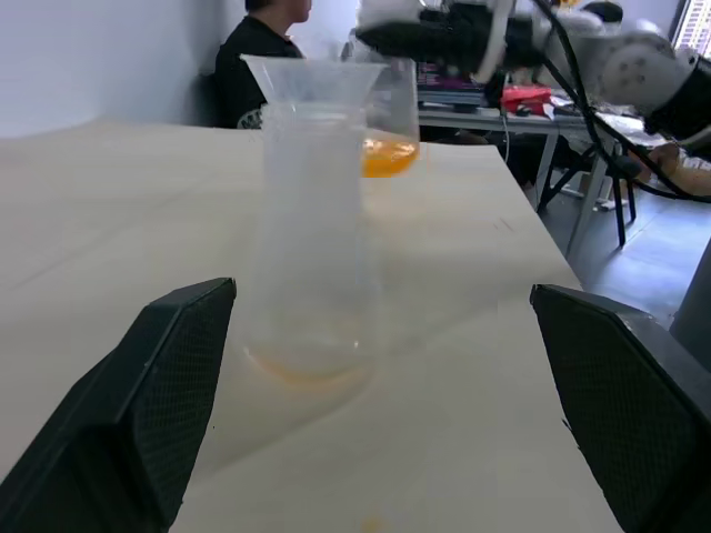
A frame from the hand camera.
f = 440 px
distance camera point (576,432)
Give it in cm.
8.1
which of point (164,339) and point (396,52) does the camera see from farther away
point (396,52)
So how far away from us is point (458,319) in this picture in cm?
26.9
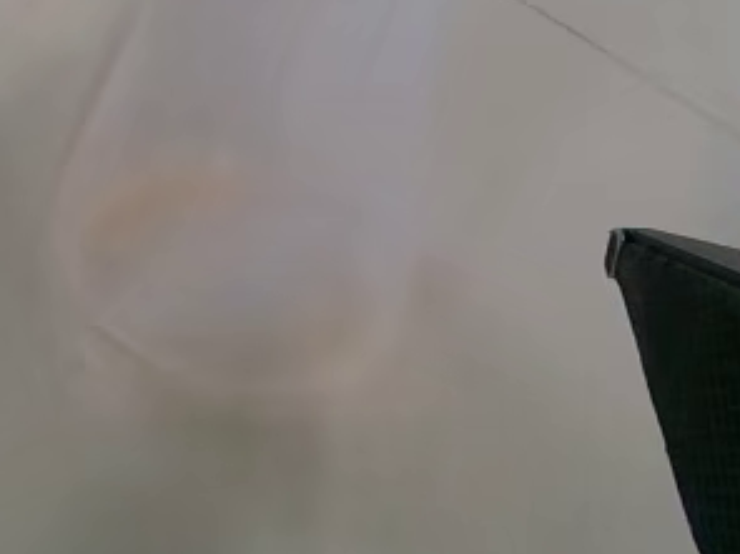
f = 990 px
distance camera point (347,357)
Give it in cm.
22.5
which of point (292,500) and point (535,18) does the camera see from farther away
point (535,18)
So how far away from us is point (691,121) in this picture in cm?
36.5
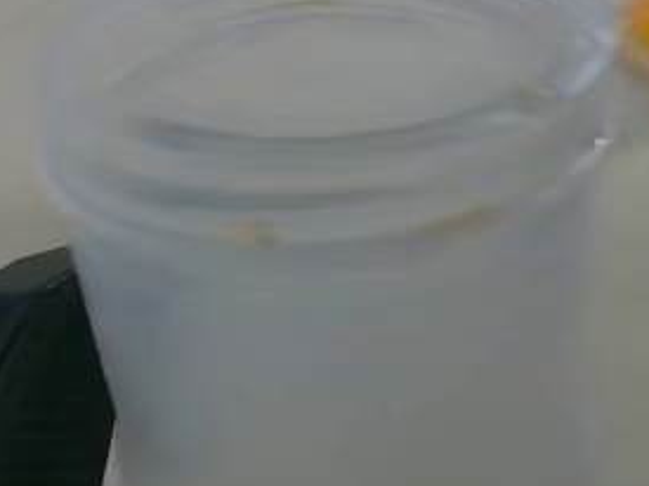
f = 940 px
distance camera point (95,470)
Give it in cm.
8.4
So how far away from us is point (12,324) in this picture in cm?
7.4
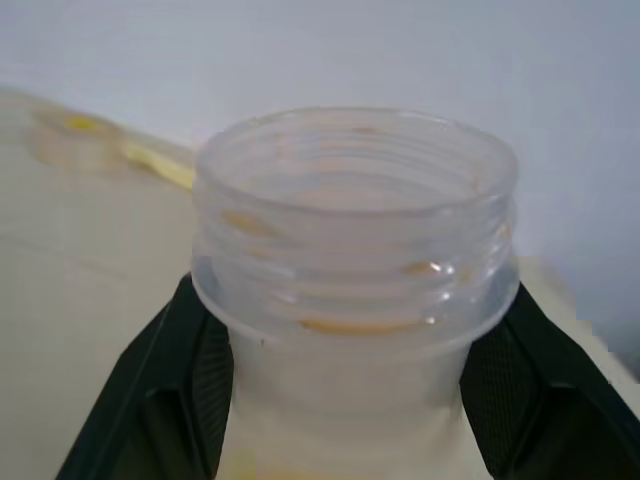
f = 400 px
distance camera point (440,383)
Give it in cm.
7.1
So how far away from us is point (516,430) in this picture in cm?
6.4
